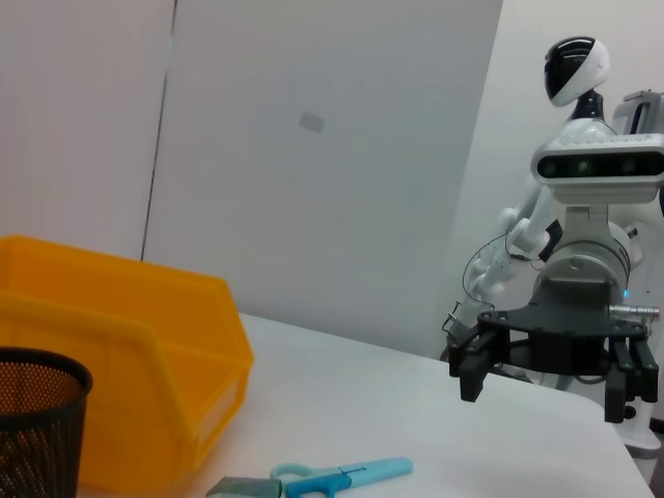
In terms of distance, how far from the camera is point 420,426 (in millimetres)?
589

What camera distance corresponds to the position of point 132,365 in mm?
382

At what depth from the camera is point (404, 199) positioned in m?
0.804

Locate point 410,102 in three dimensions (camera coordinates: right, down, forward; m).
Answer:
(0.105, -0.186, 0.787)

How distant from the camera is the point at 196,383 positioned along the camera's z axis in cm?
50.2

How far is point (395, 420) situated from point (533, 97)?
218.7 cm

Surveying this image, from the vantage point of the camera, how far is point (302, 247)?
834 millimetres

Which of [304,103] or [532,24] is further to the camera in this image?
[532,24]

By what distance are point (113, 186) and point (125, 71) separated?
135 mm

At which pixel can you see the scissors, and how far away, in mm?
(332, 480), 460 mm

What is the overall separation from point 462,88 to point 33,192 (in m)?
0.496

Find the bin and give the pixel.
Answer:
[125, 342]

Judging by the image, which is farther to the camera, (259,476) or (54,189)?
(54,189)

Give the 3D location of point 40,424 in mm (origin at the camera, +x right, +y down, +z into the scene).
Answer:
(-128, 78, 289)

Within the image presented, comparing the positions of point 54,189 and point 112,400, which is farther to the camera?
point 54,189

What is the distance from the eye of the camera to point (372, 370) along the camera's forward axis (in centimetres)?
70.9

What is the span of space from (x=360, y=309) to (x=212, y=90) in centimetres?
34.4

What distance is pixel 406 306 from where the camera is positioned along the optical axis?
820 millimetres

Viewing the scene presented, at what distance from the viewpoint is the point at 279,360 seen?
688 mm
